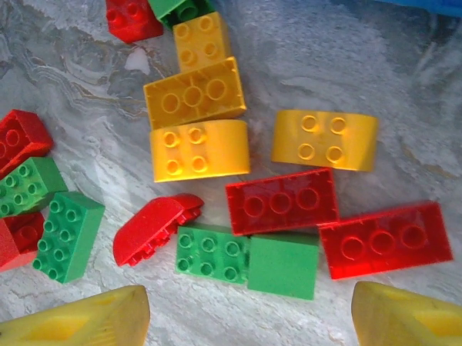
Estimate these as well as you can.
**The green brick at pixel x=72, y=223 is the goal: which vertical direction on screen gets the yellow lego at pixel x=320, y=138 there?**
down

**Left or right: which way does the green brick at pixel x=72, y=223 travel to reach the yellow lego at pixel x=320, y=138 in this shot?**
right

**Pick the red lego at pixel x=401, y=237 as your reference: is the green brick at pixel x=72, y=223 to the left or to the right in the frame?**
left

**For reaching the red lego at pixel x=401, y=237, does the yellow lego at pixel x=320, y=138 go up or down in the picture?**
down

